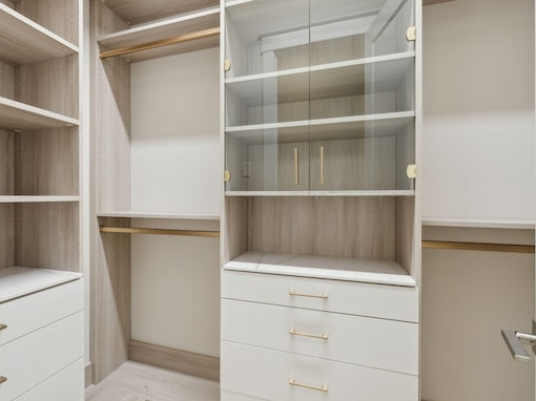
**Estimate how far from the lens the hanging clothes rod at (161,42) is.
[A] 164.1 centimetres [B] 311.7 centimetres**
A

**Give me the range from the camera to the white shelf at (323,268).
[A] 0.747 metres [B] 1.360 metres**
B

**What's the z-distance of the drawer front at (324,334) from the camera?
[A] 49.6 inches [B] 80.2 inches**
A

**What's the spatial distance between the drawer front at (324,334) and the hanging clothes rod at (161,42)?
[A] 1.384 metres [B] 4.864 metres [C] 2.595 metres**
A

